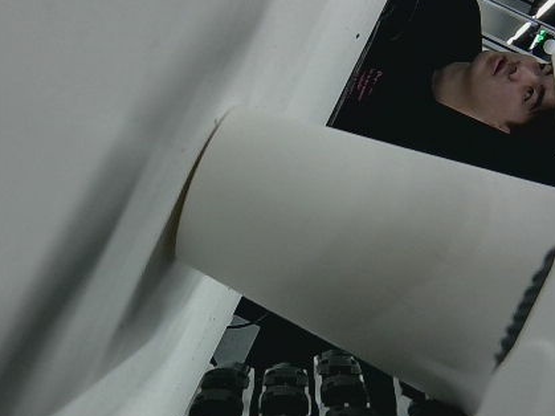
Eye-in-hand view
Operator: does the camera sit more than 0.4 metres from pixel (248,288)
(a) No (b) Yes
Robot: (a)
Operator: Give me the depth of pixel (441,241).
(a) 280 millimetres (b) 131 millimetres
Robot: (b)
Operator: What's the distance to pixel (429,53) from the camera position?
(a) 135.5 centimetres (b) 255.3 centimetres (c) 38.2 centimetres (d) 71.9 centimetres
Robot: (a)
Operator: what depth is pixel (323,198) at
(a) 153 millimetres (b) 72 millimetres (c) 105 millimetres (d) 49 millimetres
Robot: (a)
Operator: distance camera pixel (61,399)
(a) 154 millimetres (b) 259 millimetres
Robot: (a)
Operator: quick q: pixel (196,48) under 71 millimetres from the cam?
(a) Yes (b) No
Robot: (b)
